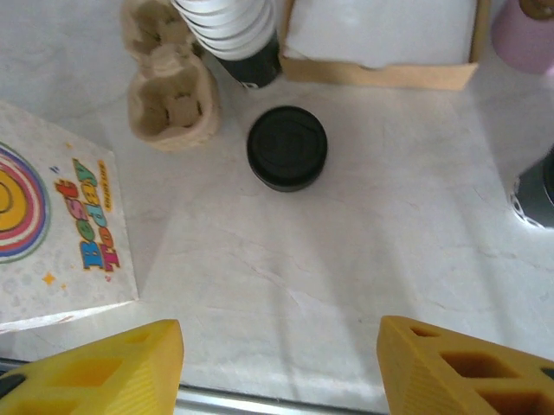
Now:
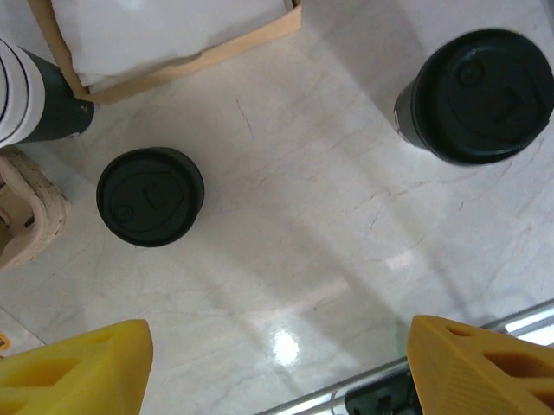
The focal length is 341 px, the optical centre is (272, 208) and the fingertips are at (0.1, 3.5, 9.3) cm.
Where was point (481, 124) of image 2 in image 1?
out of view
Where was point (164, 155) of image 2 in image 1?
[318, 121]
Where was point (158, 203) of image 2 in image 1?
[296, 150]
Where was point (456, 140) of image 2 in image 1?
out of view
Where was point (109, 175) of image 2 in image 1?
[272, 113]
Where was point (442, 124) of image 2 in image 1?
out of view
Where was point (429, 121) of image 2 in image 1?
out of view
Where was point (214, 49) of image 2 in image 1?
[393, 68]
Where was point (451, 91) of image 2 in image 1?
out of view
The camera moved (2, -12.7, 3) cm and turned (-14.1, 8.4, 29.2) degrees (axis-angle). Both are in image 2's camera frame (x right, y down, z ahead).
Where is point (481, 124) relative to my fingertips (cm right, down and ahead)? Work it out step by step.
In image 1: out of view, so can't triangulate
Depth ≈ 21.6 cm
Right of the camera = (x − centre x) × depth ÷ focal length = (481 − 272) × 21.6 ÷ 341 = 13.2 cm
Down from the camera = (y − centre y) × depth ÷ focal length = (124 − 208) × 21.6 ÷ 341 = -5.3 cm
From the fingertips = (right, down, depth) − fingertips = (13.2, -5.3, 21.6) − (0.1, 3.5, 9.3) = (13.1, -8.8, 12.3) cm
Between the fingers? no
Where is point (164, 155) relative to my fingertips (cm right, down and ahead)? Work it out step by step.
In image 1: (318, 121)
Lens distortion: small
With the camera's turn undone = (318, 121) rotated by (14.1, -8.4, -29.2) degrees = (196, 27)
Disparity in y = 27 − 155 = -128 px
Pixels from centre = 27 − 208 = -181 px
Depth = (focal length × move down − pixels from centre × move ahead) ÷ disparity = (341 × (-12.7) − (-181) × 3) ÷ (-128) = (-4330.7 − (-543)) ÷ (-128) = -3787.7 ÷ (-128) = 29.6 cm
Right of the camera ≈ -9.5 cm
Down from the camera ≈ -4.7 cm
From the fingertips = (right, down, depth) − fingertips = (-9.5, -4.7, 29.6) − (0.1, 3.5, 9.3) = (-9.6, -8.2, 20.3) cm
Between the fingers? no
